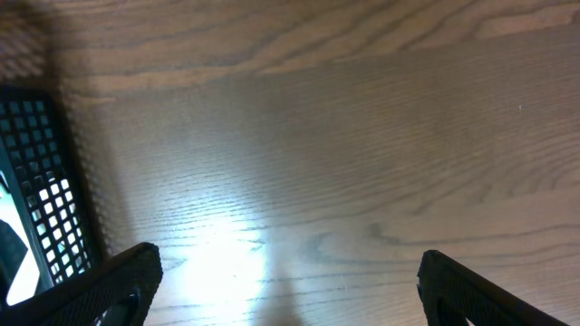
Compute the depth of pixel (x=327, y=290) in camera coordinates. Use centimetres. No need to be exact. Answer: 35 cm from the camera.
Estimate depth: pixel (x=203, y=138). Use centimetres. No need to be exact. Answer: That's 30 cm.
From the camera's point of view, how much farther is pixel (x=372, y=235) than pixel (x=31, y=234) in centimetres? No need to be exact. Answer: 12 cm, approximately.
